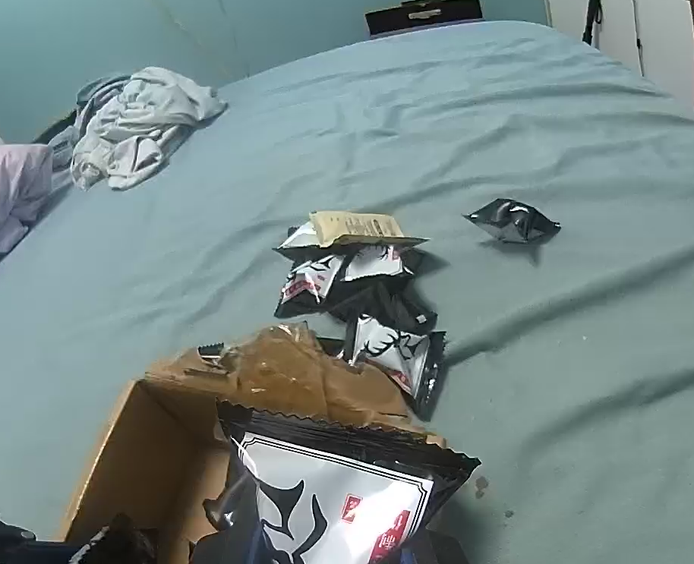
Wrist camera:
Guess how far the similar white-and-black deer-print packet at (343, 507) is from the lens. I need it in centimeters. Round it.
Around 9 centimeters.
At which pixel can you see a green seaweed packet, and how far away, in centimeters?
This photo doesn't show any green seaweed packet.
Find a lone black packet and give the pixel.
(514, 220)
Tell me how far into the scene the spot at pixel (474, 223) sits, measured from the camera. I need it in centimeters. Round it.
38 centimeters or so.
